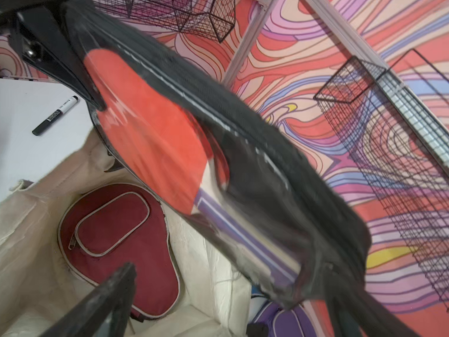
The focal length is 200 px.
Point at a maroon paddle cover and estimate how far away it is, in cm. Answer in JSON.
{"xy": [118, 229], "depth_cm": 42.0}
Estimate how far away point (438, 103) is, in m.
0.372
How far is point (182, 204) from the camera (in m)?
0.200
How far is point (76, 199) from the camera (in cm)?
41.5
